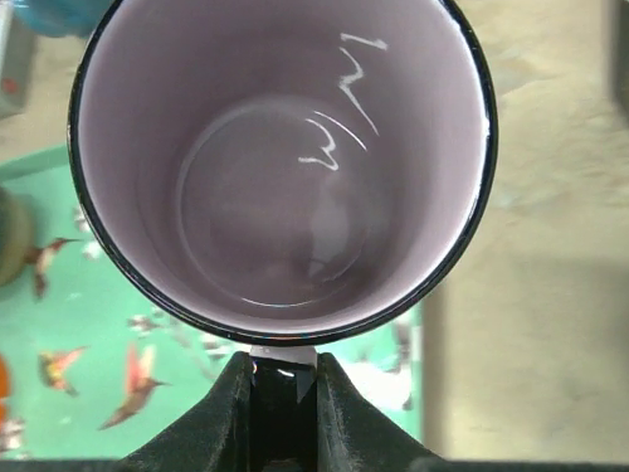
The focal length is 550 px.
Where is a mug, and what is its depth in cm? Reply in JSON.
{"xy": [286, 125], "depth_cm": 15.9}
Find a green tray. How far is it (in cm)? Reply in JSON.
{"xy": [93, 314], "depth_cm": 43.1}
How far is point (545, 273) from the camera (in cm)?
29.0
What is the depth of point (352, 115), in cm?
15.2
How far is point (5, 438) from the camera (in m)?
0.445
